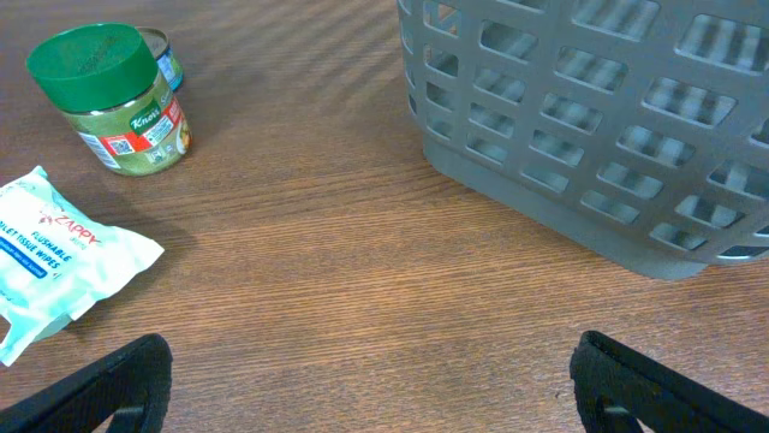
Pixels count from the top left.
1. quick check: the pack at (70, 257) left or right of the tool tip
left
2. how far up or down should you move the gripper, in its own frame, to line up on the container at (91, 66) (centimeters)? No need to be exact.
up by 5 centimeters
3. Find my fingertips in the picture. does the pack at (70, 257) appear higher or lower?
higher
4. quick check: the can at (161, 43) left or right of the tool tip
left
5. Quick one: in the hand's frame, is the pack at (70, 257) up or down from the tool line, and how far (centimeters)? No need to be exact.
down by 4 centimeters
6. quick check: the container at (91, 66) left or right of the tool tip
left
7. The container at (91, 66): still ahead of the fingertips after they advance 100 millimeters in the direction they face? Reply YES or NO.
YES
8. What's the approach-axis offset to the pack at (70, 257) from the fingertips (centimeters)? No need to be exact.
11 centimeters
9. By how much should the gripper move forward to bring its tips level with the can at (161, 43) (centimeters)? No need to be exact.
30 centimeters
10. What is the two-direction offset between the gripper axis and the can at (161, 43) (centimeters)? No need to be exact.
left by 20 centimeters; up by 6 centimeters
